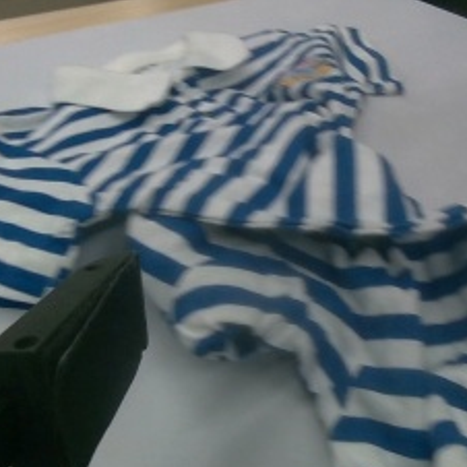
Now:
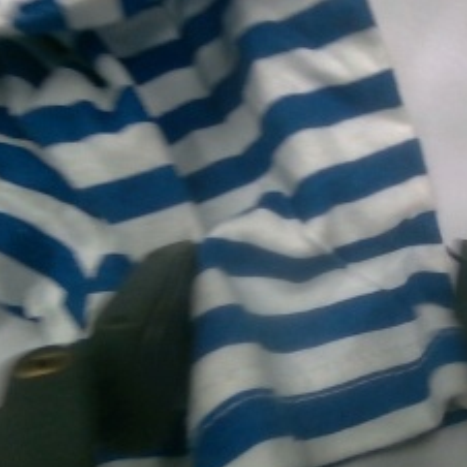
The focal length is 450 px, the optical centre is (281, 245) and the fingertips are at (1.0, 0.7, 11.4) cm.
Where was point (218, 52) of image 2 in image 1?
[443, 260]
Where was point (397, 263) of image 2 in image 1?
out of view
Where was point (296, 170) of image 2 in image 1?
out of view
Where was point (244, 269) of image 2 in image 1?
[453, 401]
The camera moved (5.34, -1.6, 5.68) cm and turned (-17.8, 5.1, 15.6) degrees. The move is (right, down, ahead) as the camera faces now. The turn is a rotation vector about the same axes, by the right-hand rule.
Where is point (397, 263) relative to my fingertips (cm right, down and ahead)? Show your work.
In image 1: out of view, so can't triangulate
Estimated depth ≈ 10.0 cm
Right of the camera = (x - centre x) · depth / focal length = (397 - 281) · 10.0 / 450 = 2.6 cm
Down from the camera = (y - centre y) · depth / focal length = (263 - 245) · 10.0 / 450 = 0.4 cm
Offset = (right, down, depth) - fingertips = (2.6, 0.4, 10.0) - (1.0, 0.7, 11.4) = (1.6, -0.3, -1.4) cm
Is that point where the fingertips would close? yes
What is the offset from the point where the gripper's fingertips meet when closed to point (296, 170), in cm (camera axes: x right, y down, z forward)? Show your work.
In image 1: out of view, so can't triangulate
Estimated depth ≈ 10.7 cm
Right of the camera = (x - centre x) · depth / focal length = (296 - 281) · 10.7 / 450 = 0.4 cm
Down from the camera = (y - centre y) · depth / focal length = (170 - 245) · 10.7 / 450 = -1.8 cm
Offset = (right, down, depth) - fingertips = (0.4, -1.8, 10.7) - (1.0, 0.7, 11.4) = (-0.6, -2.5, -0.7) cm
Is that point where the fingertips would close? no
